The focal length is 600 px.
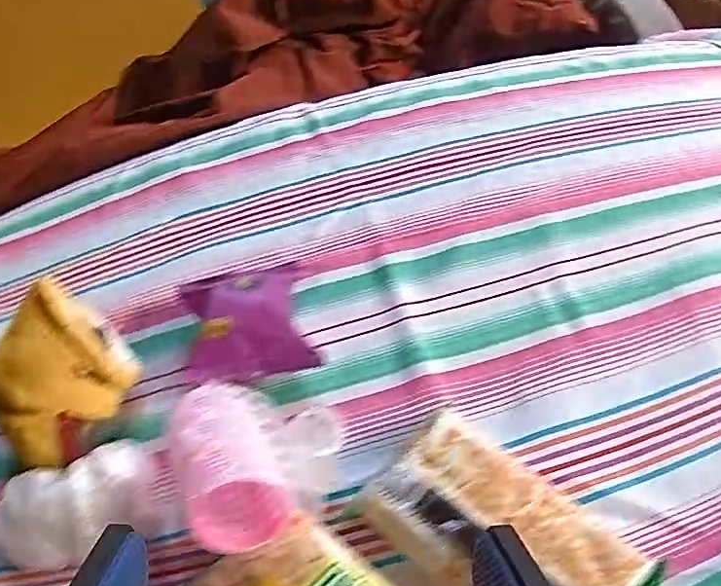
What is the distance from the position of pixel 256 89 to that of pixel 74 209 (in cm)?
16.5

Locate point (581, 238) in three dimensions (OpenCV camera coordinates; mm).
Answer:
(109, -29, 282)

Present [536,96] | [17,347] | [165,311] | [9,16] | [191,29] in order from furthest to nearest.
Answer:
1. [9,16]
2. [191,29]
3. [536,96]
4. [165,311]
5. [17,347]

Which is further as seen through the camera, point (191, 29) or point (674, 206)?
point (191, 29)

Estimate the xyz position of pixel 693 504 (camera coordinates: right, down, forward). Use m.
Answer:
(0.129, 0.075, 0.192)

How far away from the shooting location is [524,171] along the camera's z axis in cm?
31.6

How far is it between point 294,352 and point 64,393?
0.095m

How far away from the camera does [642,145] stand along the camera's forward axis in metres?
0.322

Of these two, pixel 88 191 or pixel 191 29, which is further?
pixel 191 29

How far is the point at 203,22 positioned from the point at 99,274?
0.289m

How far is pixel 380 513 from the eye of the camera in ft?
0.632

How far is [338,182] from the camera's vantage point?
12.95 inches

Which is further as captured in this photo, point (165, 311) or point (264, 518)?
point (165, 311)

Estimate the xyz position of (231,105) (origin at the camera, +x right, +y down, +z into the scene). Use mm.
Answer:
(-89, -135, 404)

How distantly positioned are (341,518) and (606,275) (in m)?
0.164

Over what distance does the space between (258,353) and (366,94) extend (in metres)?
0.222

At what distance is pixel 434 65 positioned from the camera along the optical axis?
1.758 feet

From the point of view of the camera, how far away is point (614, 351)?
0.786 feet

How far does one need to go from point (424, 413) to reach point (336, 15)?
41.6cm

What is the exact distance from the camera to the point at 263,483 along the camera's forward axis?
0.176 m

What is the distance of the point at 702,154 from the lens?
314mm

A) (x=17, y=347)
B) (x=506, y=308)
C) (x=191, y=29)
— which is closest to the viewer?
(x=17, y=347)

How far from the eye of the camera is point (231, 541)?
0.585 ft
